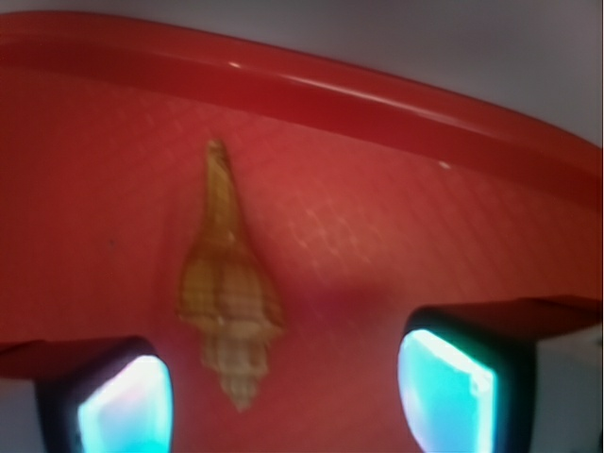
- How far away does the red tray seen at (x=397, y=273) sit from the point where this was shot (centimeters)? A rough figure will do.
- The camera is 13 cm from the red tray seen at (x=397, y=273).
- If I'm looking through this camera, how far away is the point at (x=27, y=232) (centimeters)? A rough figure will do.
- 12 cm from the camera.
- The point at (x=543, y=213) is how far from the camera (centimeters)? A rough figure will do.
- The camera is 13 cm from the point at (x=543, y=213).
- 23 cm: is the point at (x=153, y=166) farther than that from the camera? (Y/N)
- N
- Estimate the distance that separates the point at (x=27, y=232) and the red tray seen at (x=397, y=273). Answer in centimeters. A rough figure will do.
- Roughly 16 cm in a straight line.
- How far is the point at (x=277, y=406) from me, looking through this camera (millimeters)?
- Somewhere near 123 mm.
